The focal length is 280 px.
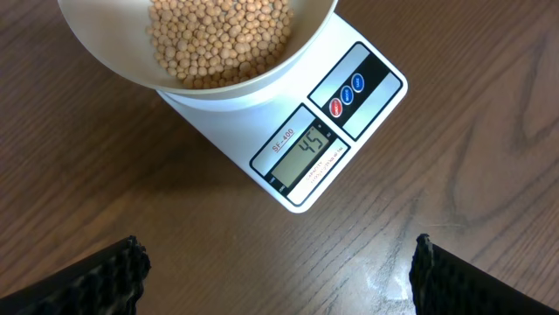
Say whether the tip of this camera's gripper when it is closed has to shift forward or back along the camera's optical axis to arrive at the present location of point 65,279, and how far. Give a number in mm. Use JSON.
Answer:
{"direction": "back", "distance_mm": 30}

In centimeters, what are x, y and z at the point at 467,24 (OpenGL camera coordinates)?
(17.7, 12.8, -26.9)

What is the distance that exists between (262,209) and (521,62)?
10.99 inches

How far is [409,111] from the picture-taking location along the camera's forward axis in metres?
0.26

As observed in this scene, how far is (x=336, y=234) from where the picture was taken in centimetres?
24.7

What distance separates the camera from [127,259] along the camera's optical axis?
0.290 ft

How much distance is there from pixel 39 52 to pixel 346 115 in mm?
289

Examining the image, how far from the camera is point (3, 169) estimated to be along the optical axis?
0.25 m

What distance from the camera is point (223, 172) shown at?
0.826ft

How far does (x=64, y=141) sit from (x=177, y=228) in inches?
5.15

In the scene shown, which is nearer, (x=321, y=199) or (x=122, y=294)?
(x=122, y=294)

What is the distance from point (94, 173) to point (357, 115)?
23.8 centimetres

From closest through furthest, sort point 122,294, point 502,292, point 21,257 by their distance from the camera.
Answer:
1. point 502,292
2. point 122,294
3. point 21,257

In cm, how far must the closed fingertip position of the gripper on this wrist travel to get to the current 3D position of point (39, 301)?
6.2

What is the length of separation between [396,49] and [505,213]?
0.18m

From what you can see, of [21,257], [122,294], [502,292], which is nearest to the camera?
[502,292]

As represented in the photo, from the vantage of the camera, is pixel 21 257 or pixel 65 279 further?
pixel 21 257

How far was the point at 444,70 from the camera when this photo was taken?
0.864 feet

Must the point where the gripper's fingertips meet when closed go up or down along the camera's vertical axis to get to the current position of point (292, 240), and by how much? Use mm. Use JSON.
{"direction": "down", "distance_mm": 38}

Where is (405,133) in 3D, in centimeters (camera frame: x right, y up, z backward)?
(11.2, 2.2, -25.7)

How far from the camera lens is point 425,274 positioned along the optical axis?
91mm

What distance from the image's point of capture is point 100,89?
25.9 centimetres

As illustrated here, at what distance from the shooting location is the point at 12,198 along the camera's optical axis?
248mm

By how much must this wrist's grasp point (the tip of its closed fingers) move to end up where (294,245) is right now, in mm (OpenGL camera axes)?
(11, -42, -151)

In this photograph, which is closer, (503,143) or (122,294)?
(122,294)

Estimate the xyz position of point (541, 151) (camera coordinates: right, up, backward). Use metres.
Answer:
(0.237, 0.005, -0.256)

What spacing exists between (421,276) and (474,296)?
2.4cm
